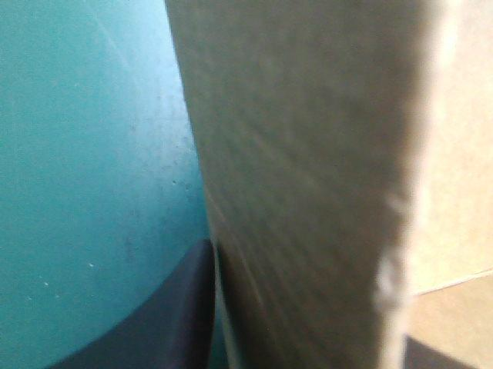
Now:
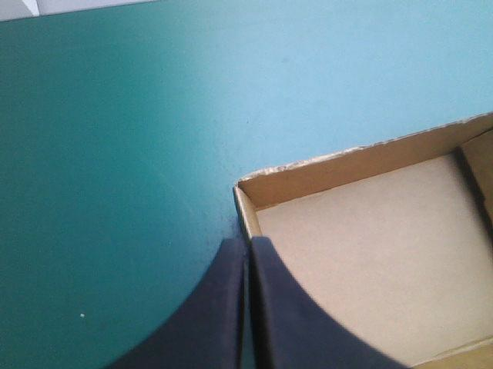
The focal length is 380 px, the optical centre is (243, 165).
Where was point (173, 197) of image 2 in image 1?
[82, 12]
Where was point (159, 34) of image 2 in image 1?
out of view
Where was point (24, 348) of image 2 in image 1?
out of view
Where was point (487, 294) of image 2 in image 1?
out of view
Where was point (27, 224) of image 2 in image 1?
out of view
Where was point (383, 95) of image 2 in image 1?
out of view
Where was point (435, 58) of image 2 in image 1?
out of view
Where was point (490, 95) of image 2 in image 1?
out of view
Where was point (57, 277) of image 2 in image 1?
out of view
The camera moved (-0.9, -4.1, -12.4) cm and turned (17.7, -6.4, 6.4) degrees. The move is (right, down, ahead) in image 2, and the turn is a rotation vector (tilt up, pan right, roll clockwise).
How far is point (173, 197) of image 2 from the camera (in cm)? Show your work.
Match in image 1: (82, 12)
Lens distortion: small
Corrected for the turn = (82, 12) rotated by (-17.7, 6.4, -6.4) degrees = (130, 154)
Shift in x = 130 − 173 = -43 px
Pixels from centre = 130 − 243 = -113 px
Depth = (focal length × move right − pixels from centre × move ahead) / shift = (380 × (-0.9) − (-113) × (-12.4)) / (-43) = (-342 − 1401.2) / (-43) = -1743.2 / (-43) = 40.5 cm
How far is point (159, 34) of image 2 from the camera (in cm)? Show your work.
Match in image 1: out of view, so can't triangulate
Estimated depth ≈ 47.2 cm
